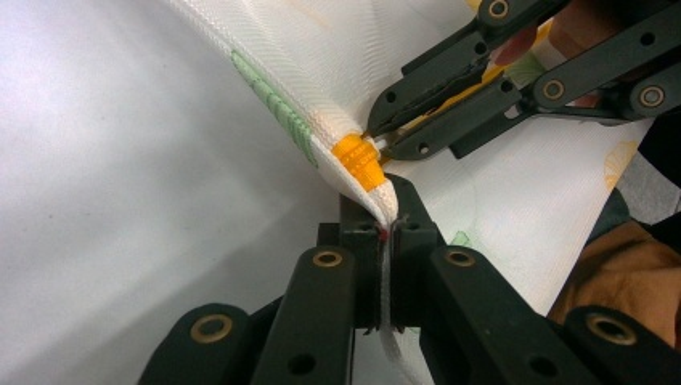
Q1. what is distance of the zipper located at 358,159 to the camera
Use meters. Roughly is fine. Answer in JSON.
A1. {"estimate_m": 0.09}

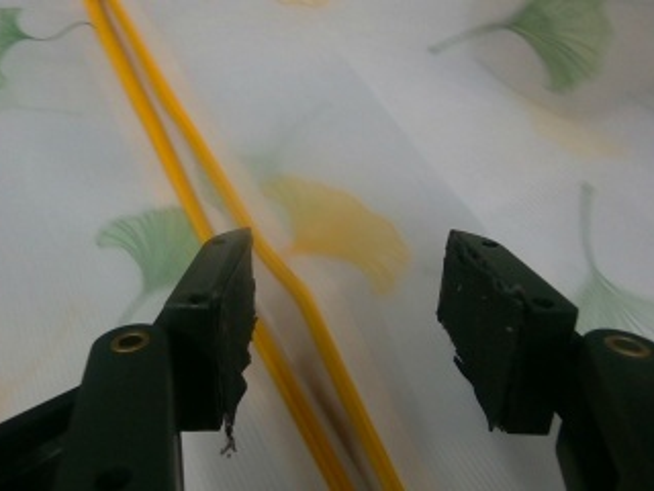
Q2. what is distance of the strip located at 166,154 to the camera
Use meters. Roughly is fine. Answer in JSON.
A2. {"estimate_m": 0.17}

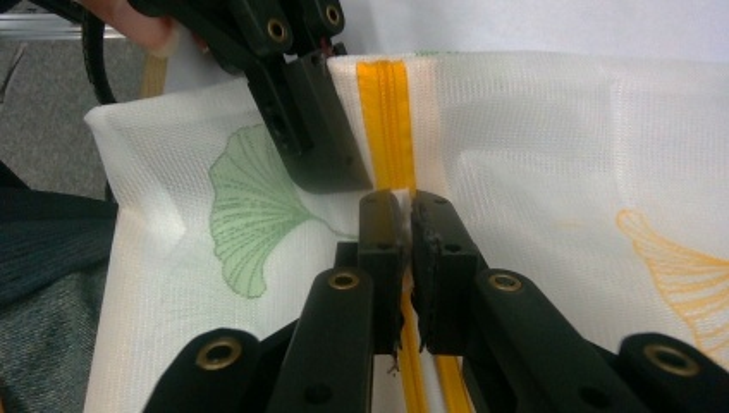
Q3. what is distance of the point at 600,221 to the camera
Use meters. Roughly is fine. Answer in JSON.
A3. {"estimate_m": 0.13}

